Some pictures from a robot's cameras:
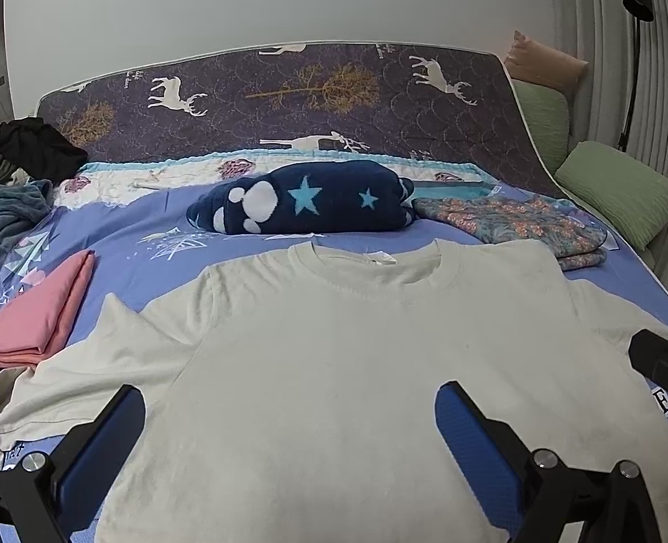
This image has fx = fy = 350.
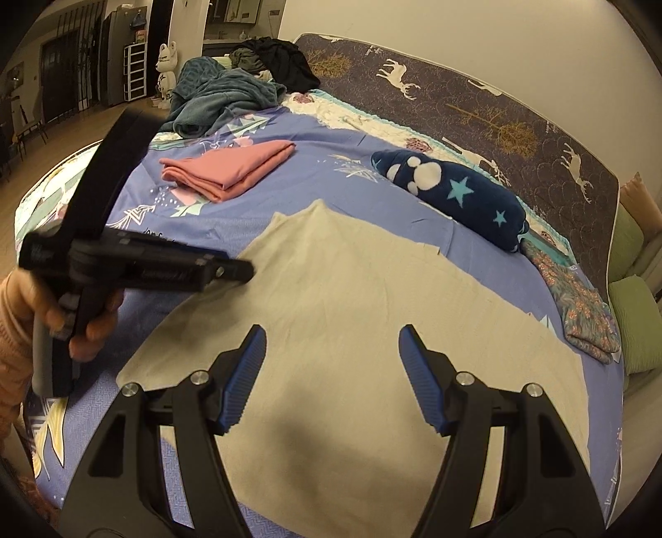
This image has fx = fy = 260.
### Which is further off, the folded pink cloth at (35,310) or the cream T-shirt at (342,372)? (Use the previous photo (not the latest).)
the folded pink cloth

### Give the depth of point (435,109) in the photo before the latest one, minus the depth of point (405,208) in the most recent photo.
0.740m

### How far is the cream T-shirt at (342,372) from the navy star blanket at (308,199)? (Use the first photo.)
0.312m

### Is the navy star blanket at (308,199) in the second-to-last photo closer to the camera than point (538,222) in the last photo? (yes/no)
yes

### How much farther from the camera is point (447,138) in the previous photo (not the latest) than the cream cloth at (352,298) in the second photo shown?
0.854m

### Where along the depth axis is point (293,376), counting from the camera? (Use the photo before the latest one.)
0.241m

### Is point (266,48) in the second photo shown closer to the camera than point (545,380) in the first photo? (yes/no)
no

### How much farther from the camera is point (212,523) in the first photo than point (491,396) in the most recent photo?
0.084m

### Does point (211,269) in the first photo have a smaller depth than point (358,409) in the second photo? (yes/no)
no

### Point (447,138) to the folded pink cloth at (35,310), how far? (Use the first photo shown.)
1.184m

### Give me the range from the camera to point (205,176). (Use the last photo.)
0.391m

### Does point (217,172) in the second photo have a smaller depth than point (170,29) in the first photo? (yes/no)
yes

